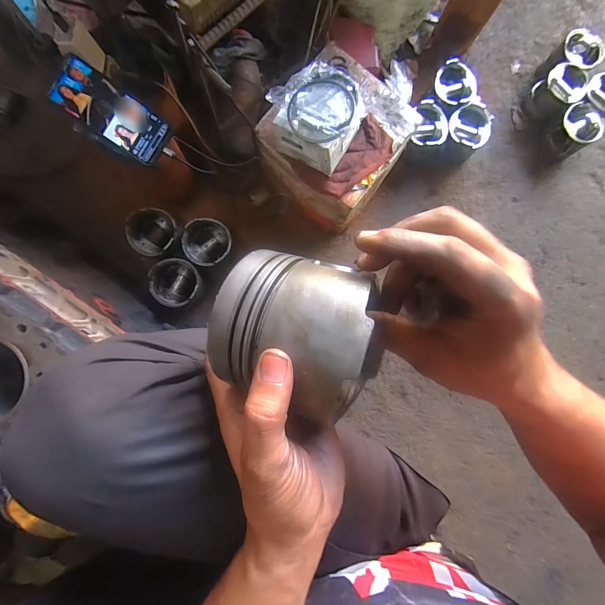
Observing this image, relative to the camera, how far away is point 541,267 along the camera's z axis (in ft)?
2.468

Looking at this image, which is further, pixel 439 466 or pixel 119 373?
pixel 439 466

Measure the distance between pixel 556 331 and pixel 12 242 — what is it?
45.10 inches

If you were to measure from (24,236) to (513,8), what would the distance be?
1218mm

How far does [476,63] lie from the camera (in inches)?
29.75

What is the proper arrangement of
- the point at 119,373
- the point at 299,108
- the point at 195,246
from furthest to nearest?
the point at 195,246 → the point at 299,108 → the point at 119,373

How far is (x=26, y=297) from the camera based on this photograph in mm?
365

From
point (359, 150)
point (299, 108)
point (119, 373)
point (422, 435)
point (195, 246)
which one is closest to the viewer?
point (119, 373)

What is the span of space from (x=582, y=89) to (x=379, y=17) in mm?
480

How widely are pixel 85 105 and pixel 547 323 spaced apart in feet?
3.407

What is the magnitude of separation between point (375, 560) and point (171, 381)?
251 millimetres

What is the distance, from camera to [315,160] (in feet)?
1.597

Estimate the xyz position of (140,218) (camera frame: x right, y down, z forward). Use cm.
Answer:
(-31.8, -16.6, 60.2)

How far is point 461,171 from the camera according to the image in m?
0.731

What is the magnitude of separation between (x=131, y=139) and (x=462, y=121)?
0.668 metres

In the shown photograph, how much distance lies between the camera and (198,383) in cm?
22.6

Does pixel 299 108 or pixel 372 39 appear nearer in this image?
pixel 299 108

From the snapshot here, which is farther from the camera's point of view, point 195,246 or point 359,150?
point 195,246

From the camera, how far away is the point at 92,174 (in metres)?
0.693

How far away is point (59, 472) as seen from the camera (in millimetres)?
182

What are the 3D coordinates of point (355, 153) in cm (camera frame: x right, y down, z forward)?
(9.1, -25.6, 52.7)

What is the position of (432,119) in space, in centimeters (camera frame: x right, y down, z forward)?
(29.0, -40.8, 68.5)

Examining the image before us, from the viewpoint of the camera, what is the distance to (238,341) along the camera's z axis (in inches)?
6.50
